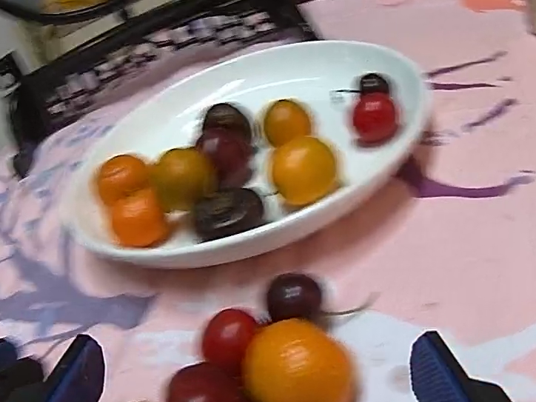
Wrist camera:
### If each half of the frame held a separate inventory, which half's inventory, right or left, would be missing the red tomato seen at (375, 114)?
Left.

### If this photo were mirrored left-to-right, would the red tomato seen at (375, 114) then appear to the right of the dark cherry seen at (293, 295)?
No.

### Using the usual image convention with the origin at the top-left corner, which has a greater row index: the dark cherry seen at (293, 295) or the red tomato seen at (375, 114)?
The dark cherry.

